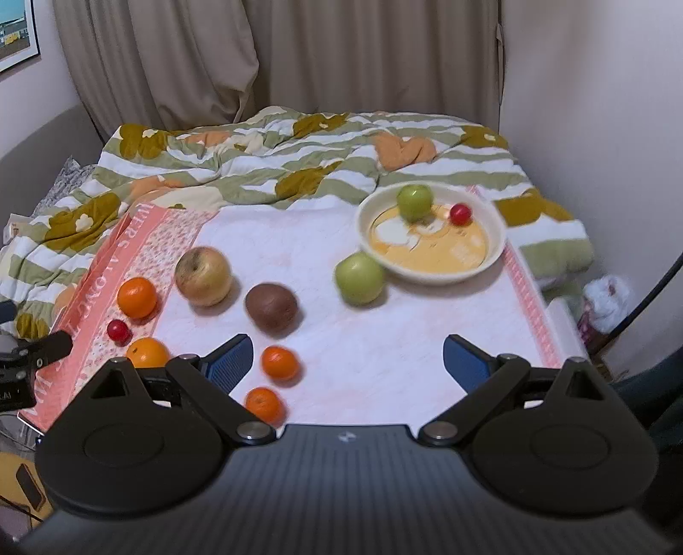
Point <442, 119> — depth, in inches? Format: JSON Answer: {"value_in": 47.8}
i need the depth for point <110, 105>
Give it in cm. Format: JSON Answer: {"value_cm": 120.6}
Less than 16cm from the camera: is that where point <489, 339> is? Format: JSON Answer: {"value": false}
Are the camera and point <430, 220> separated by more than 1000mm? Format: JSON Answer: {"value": false}
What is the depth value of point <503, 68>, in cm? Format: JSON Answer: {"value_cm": 108.9}
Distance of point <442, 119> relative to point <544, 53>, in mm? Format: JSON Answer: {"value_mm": 546}
